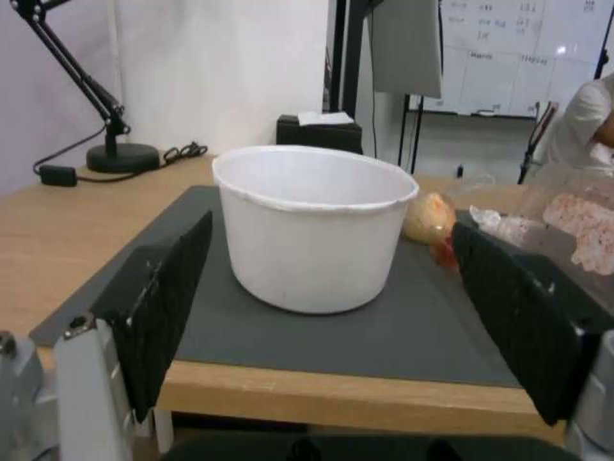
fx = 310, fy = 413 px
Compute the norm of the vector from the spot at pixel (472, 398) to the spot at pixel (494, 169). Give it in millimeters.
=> Straight line: 3139 mm.
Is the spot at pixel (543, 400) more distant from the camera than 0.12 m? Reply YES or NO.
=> NO
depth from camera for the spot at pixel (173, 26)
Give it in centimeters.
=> It's roughly 75.4 cm from the lens.
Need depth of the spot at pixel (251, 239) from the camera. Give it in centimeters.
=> It's roughly 27.0 cm from the lens.
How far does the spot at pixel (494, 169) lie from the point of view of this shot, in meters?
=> It's roughly 2.854 m from the lens.
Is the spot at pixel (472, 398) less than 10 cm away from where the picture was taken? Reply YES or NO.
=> NO
